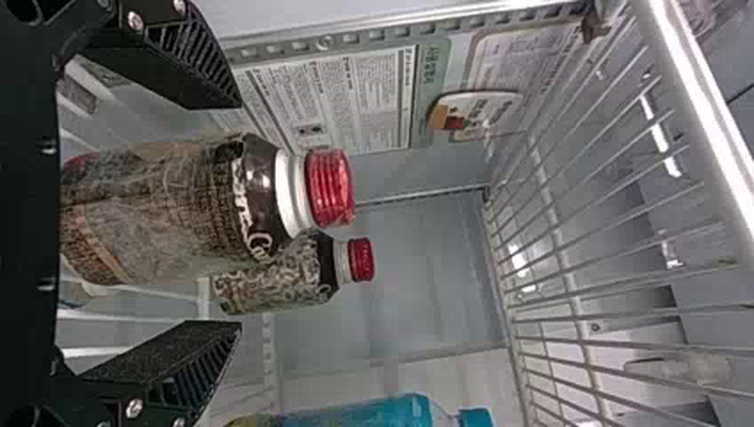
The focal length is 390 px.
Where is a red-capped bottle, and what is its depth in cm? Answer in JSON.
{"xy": [320, 262], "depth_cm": 30.9}
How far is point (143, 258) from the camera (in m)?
0.170
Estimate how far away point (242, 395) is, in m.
0.396
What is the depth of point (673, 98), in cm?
15.6
